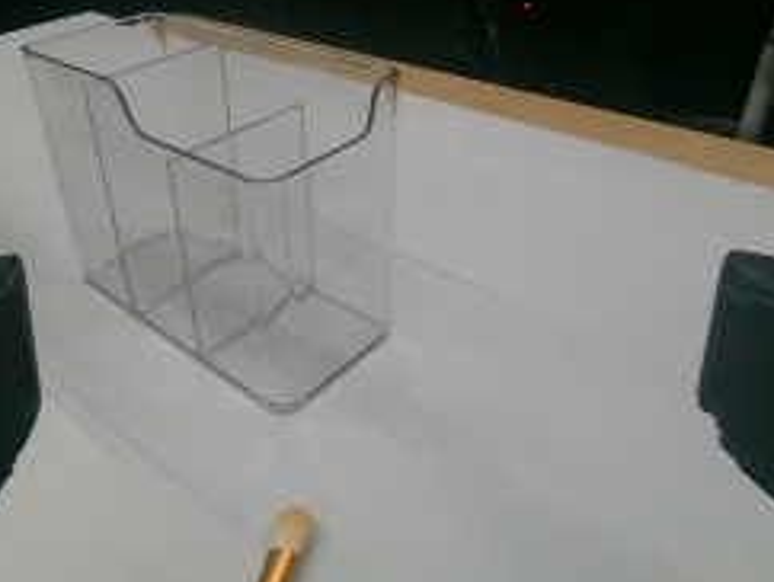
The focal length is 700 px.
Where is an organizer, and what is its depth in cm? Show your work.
Position in the image: (180, 103)
Edges: (209, 23), (209, 369)
Size in pixels = 369 − 23 = 346 px
Physical size ≈ 12.9 cm
Depth = focal length × physical size ÷ size in pixels = 700 × 12.9 ÷ 346 = 26.1 cm
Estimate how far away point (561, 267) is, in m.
0.295
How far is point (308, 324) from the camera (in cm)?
22.1
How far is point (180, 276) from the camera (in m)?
0.232
